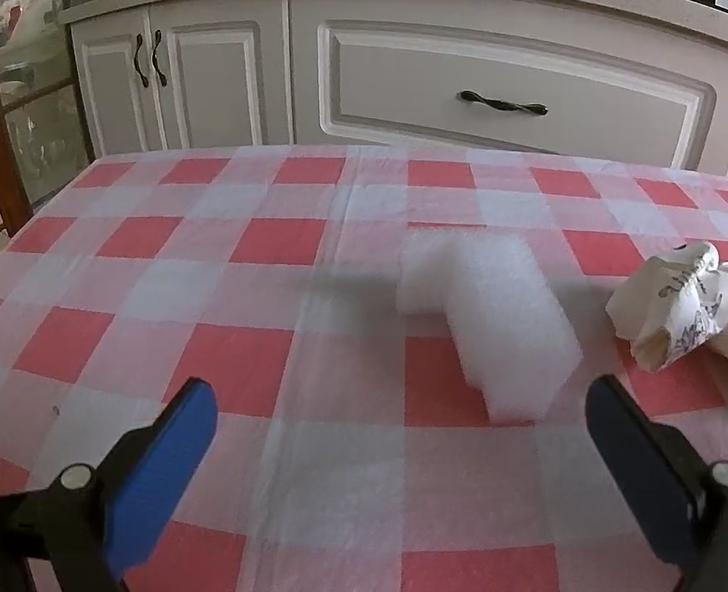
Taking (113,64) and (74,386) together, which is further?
(113,64)

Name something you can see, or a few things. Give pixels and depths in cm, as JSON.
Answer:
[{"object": "table", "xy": [330, 505], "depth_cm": 15.9}, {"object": "white foam block", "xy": [476, 316], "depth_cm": 17.2}]

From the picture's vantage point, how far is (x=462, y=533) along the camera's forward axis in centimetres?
14.8

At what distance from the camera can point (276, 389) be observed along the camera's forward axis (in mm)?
203

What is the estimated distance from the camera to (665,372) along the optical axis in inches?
7.74

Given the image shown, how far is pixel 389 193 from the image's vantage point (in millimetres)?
345

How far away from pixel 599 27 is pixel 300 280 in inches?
20.25

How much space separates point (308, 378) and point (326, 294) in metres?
0.060

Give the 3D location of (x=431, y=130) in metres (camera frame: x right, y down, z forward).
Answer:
(0.102, -0.256, 0.660)

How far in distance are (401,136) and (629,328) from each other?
0.569 metres

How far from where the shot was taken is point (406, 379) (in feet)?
0.676

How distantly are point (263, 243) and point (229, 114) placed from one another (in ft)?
2.104

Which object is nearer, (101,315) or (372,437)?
(372,437)

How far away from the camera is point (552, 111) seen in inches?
21.86

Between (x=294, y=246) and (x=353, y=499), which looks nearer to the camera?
(x=353, y=499)

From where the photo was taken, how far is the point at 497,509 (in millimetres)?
154

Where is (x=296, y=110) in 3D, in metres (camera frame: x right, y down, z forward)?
(-0.125, -0.325, 0.744)

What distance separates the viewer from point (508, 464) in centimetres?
16.9
